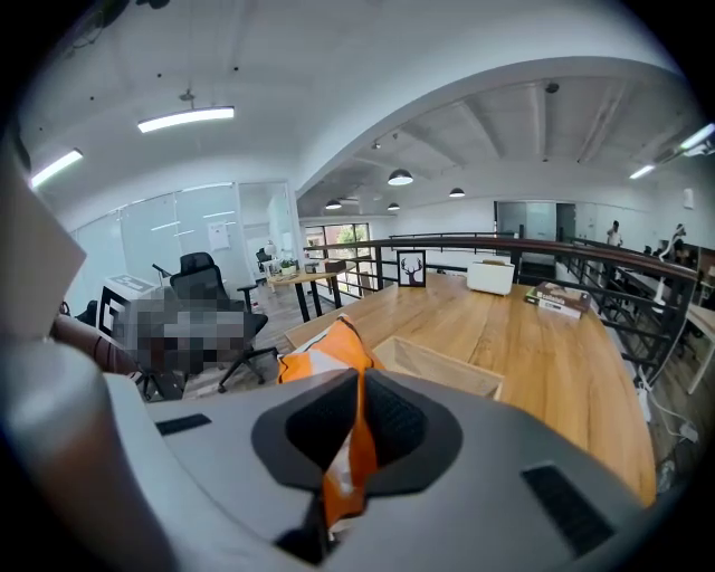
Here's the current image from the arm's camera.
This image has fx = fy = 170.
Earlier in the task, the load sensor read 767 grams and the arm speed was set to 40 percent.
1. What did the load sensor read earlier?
767 grams
2. quick q: the surface at (498, 349) farther from cam than the surface at (489, 168)? Yes or no?
no
3. Report the depth value at the holder at pixel (438, 368). Tell me briefly.
Its depth is about 28 cm.
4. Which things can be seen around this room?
Desks, an office chair, a framed picture, books, a railing, hanging lamps and a gripper.
5. whether the surface at (516, 304) is farther from the viewer than the surface at (454, 211)
Yes or no?
no
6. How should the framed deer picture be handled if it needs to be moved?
Grip the frame's edges gently and keep it upright.
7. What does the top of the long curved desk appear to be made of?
It appears to be made of wood, with a light brown grain.
